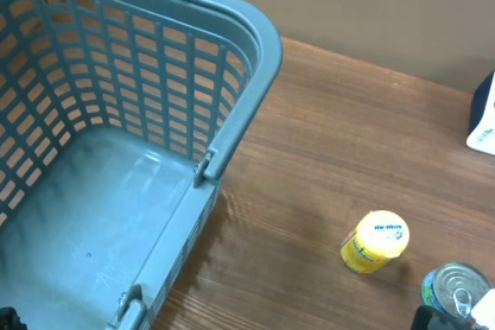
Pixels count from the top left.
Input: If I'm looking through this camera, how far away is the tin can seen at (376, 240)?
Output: around 442 mm
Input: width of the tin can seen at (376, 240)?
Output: around 52 mm
